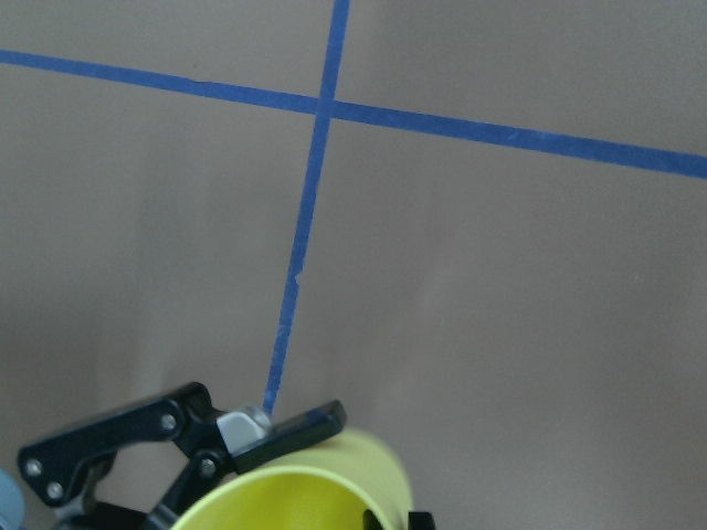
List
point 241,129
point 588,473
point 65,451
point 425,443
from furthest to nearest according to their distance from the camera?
1. point 241,129
2. point 425,443
3. point 588,473
4. point 65,451

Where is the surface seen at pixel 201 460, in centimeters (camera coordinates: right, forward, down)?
(-5.5, 18.5, 7.2)

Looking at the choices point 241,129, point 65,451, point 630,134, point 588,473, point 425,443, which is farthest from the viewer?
point 241,129

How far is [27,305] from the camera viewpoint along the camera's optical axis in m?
0.414

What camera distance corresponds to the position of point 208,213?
338 millimetres

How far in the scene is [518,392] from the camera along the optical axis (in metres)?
0.273

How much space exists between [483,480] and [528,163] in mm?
176

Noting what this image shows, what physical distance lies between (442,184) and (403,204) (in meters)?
0.024

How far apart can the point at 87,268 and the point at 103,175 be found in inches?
2.86

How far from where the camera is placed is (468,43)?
266 millimetres

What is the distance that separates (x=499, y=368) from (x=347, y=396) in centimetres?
9.4

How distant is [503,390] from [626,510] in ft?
0.274

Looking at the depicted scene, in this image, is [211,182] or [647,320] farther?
[211,182]

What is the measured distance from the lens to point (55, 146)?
38.6 centimetres

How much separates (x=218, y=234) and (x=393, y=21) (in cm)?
16.9

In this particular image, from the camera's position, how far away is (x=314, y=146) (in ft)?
1.001

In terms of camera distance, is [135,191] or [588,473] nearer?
[588,473]

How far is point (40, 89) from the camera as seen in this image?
387 millimetres

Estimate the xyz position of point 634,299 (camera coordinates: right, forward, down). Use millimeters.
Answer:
(137, 248, 18)

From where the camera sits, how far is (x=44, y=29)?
37.9 centimetres

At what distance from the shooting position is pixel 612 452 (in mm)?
259

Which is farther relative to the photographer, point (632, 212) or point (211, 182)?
point (211, 182)

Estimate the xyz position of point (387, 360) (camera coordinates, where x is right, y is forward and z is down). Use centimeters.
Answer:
(2.0, 30.0, 5.7)
